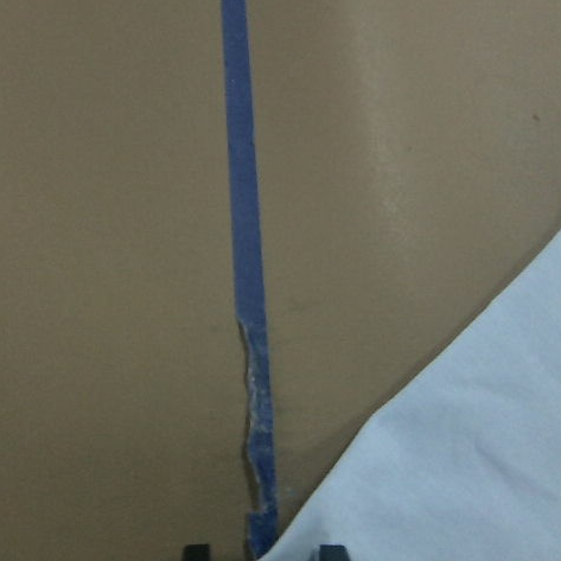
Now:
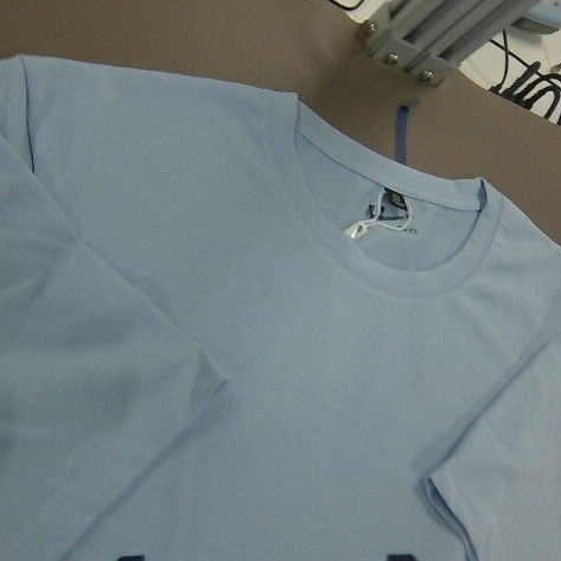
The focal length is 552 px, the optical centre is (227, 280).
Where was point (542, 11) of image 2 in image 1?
out of view
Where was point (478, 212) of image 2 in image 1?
out of view
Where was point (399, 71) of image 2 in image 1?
out of view
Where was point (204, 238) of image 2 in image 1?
out of view
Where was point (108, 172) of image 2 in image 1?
out of view
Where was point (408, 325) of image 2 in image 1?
out of view
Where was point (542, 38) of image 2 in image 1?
out of view
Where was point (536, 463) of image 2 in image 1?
out of view
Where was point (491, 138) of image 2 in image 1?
out of view
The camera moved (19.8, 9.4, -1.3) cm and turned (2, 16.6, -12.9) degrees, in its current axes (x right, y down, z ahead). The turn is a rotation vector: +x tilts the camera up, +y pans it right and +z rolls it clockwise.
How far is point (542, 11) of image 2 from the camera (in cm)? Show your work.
Match in image 1: out of view, so can't triangulate
Depth by eye ≈ 68.8 cm
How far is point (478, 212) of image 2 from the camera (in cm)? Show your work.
Match in image 1: out of view, so can't triangulate
Depth by eye ≈ 39.6 cm
